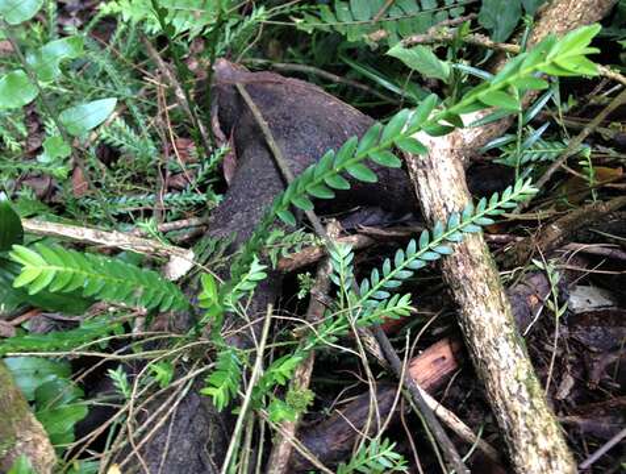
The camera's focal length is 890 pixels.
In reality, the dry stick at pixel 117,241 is 1.0 cm wide.
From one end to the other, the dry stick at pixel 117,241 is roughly 11.1 cm.
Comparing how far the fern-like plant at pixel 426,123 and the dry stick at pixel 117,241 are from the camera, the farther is the dry stick.
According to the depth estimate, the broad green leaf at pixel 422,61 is 53.4 cm from the camera.
